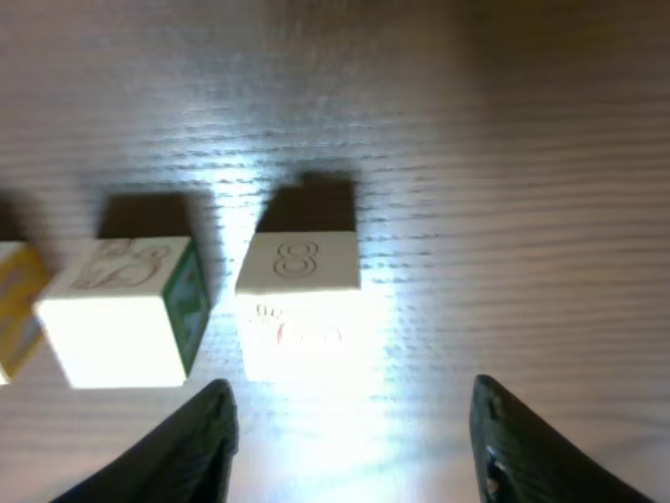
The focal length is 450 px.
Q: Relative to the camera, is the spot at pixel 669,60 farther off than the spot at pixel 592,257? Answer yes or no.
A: no
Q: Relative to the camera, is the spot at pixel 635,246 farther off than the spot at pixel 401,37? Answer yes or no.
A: yes
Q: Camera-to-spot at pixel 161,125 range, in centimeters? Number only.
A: 12
